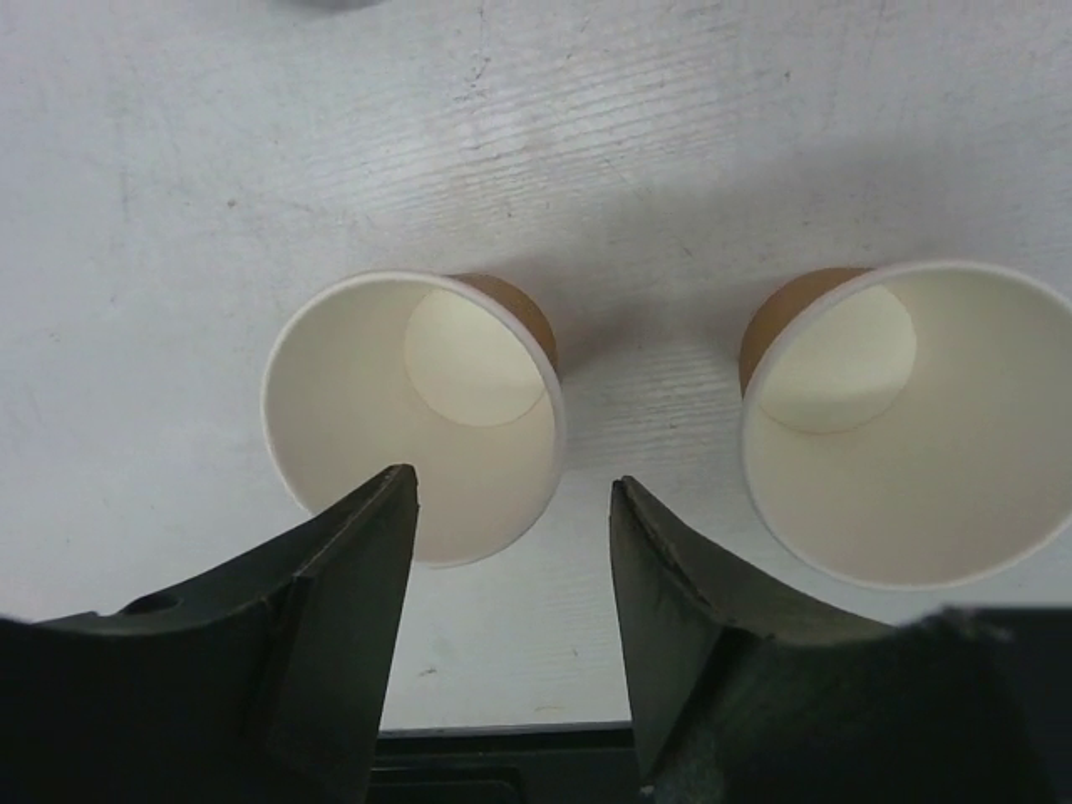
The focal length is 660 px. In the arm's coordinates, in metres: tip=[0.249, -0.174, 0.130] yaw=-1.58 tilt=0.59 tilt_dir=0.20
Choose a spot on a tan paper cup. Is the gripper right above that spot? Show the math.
Tan paper cup: pixel (422, 369)
Spot straight below the gripper: (565, 360)
Gap right in the picture: about -0.060 m
Gap up in the picture: about -0.007 m
Picture right, in the arm's axes = (cos(yaw), sin(yaw)) = (cos(-1.58), sin(-1.58)) = (-0.009, -1.000)
Picture up, in the arm's axes = (-sin(yaw), cos(yaw)) = (1.000, -0.009)
Move = gap right * picture right + gap up * picture up = -0.060 * (-0.009, -1.000) + (-0.007) * (1.000, -0.009) = (-0.006, 0.060) m
Goal = tip + move = (0.249, -0.174) + (-0.006, 0.060) = (0.243, -0.114) m
Length of the move = sqrt((-0.006)^2 + 0.060^2) = 0.060 m
Lined up (within 0.02 m)? 0.060 >= 0.02, so no
